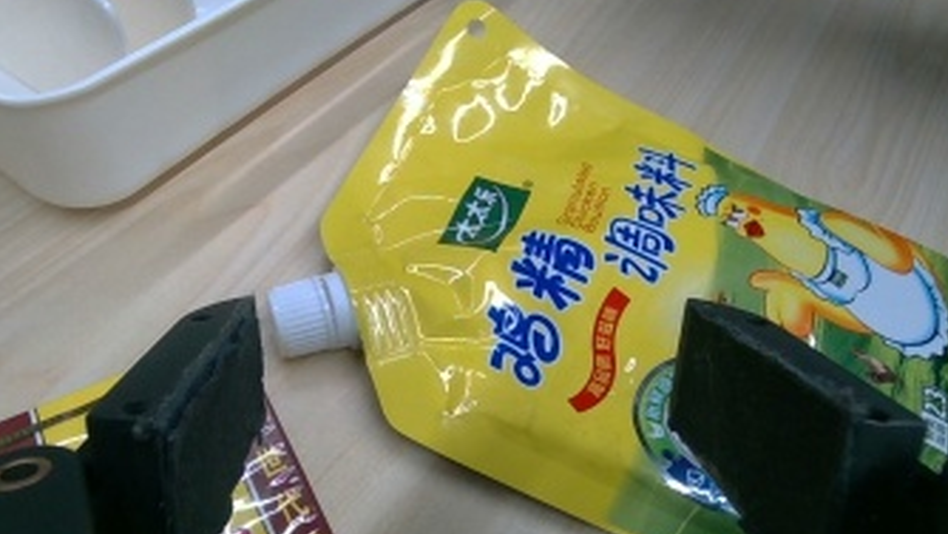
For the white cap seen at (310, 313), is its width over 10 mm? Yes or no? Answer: Yes
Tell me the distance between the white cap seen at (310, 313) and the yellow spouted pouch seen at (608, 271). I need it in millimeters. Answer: Approximately 86 mm
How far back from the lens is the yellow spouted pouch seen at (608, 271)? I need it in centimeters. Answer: Approximately 17.8 cm
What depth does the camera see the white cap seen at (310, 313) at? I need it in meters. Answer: Approximately 0.163 m
